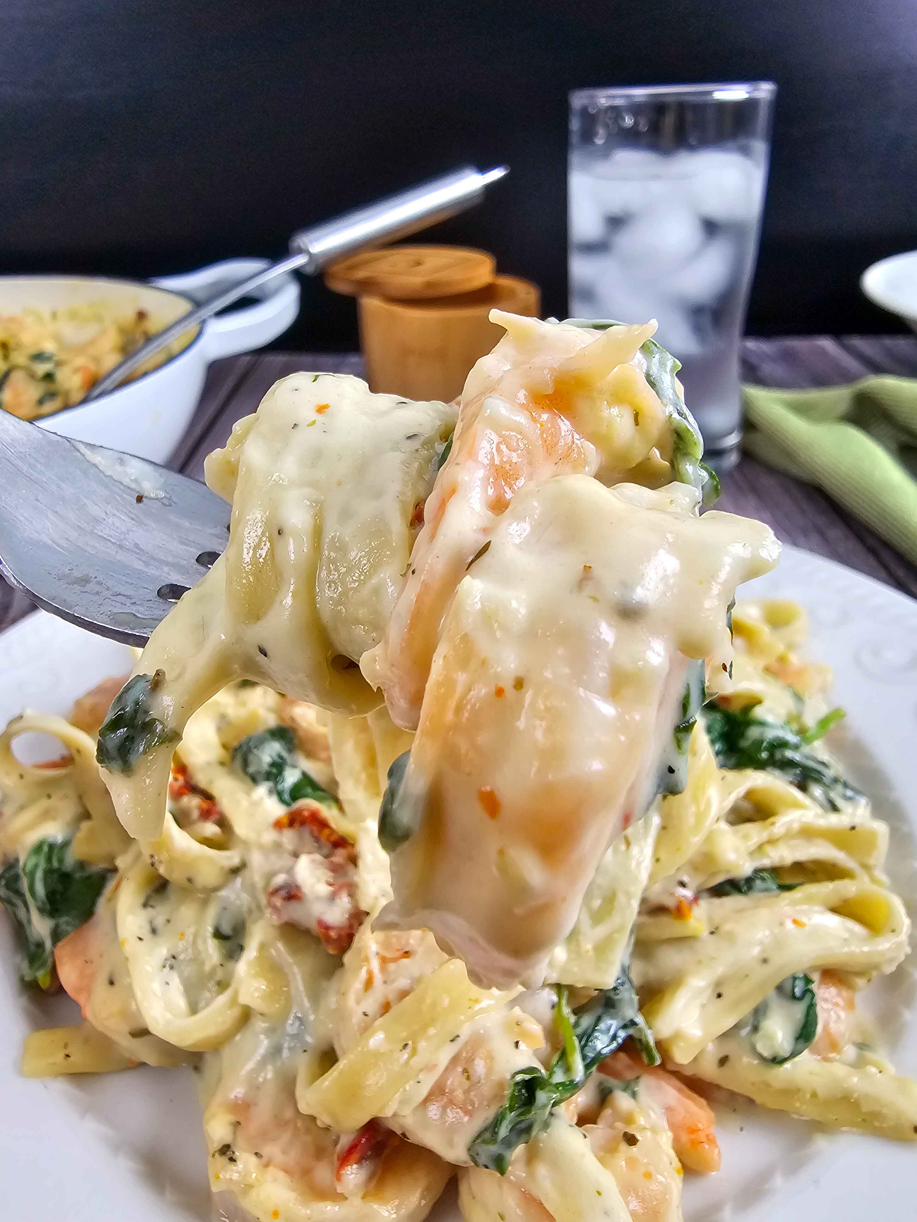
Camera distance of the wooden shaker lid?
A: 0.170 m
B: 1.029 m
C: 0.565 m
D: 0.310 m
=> C
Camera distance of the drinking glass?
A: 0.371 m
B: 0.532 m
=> B
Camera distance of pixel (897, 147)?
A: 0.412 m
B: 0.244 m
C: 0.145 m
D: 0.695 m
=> D
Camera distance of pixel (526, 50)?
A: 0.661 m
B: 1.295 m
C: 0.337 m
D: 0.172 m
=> A
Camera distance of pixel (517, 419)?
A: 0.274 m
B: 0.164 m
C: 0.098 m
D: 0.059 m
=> A
